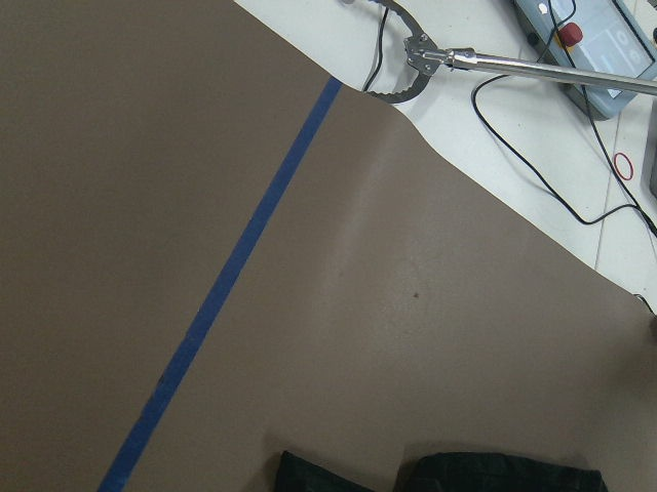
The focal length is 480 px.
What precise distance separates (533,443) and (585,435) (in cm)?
5.8

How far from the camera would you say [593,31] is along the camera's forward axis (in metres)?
0.675

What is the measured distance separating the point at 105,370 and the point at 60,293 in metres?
0.044

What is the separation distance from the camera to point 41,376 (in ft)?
0.734

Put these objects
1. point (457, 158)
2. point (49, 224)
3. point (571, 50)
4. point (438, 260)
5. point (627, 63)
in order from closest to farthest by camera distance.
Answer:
point (49, 224) → point (438, 260) → point (457, 158) → point (571, 50) → point (627, 63)

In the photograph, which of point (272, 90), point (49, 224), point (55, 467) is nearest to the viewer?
point (55, 467)

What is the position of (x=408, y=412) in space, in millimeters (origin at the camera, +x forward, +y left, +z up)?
(307, -51, -105)

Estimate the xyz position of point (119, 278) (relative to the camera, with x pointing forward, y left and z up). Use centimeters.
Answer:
(25.0, 11.0, -1.5)

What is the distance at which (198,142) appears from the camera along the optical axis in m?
0.289

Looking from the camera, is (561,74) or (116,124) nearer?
(116,124)

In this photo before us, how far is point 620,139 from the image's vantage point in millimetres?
691

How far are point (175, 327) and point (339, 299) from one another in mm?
102

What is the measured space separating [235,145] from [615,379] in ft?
1.190

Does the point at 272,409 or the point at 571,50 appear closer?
the point at 272,409

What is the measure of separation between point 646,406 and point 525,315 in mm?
152

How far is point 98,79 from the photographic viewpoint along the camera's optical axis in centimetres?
27.1

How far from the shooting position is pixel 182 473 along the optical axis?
240 mm

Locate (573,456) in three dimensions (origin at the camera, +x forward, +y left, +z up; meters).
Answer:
(0.360, -0.185, -0.157)

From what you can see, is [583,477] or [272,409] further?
[583,477]

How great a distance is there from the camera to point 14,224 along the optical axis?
23.4cm

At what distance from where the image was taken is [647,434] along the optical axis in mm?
403

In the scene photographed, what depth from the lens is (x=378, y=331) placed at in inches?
12.25

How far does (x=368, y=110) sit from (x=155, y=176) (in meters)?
0.162
